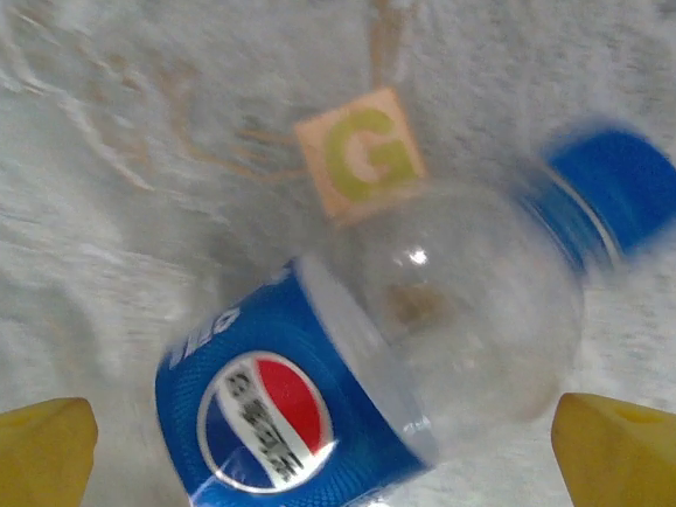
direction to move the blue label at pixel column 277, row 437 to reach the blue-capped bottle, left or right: right
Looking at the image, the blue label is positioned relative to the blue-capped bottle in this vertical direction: down.
